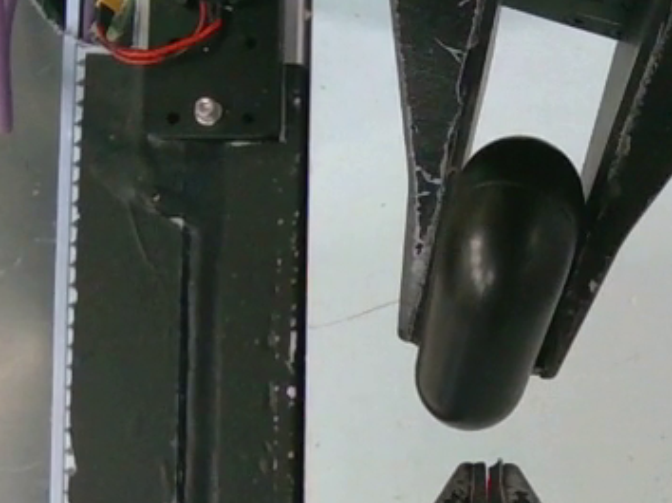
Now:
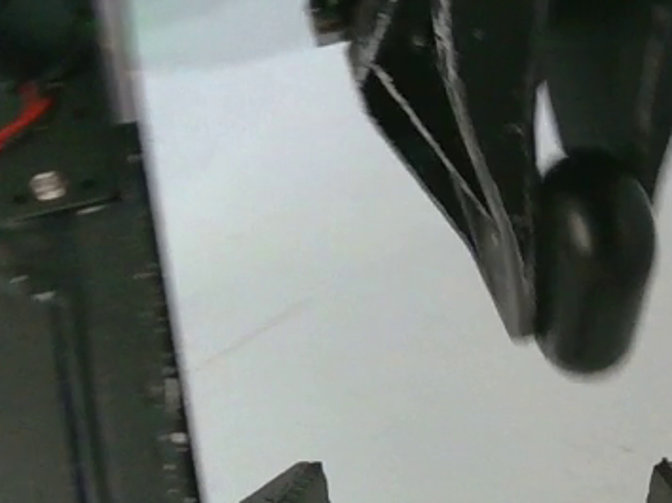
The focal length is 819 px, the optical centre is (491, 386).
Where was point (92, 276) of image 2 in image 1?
[231, 211]
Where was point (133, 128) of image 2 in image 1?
[304, 71]
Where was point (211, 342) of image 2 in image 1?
[341, 303]
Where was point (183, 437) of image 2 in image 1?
[295, 391]
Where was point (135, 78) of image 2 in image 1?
[312, 20]
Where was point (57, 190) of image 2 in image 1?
[214, 118]
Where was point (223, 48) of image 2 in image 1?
hidden
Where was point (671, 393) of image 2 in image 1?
out of view
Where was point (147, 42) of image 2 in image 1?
out of view
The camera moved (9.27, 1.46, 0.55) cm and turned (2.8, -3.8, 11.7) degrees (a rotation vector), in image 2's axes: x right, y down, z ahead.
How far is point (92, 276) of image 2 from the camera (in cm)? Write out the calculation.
Match in image 1: (231, 211)
Lens distortion: small
Without the rotation = (231, 211) rotated by (-2.8, 3.8, -11.7) degrees = (266, 304)
Parallax in x = 266 - 92 = 174 px
Pixels from centre = 266 - 491 = -225 px
Depth = (focal length * move right - pixels from centre * move ahead) / parallax = (819 * 9.27 - (-225) * 0.55) / 174 = (7592.13 - (-123.75)) / 174 = 7715.88 / 174 = 44.3 cm
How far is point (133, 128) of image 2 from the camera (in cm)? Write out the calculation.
Match in image 1: (304, 71)
Lens distortion: small
Without the rotation = (304, 71) rotated by (-2.8, 3.8, -11.7) degrees = (309, 158)
Parallax in x = 309 - 133 = 176 px
Pixels from centre = 309 - 491 = -182 px
Depth = (focal length * move right - pixels from centre * move ahead) / parallax = (819 * 9.27 - (-182) * 0.55) / 176 = (7592.13 - (-100.1)) / 176 = 7692.23 / 176 = 43.7 cm
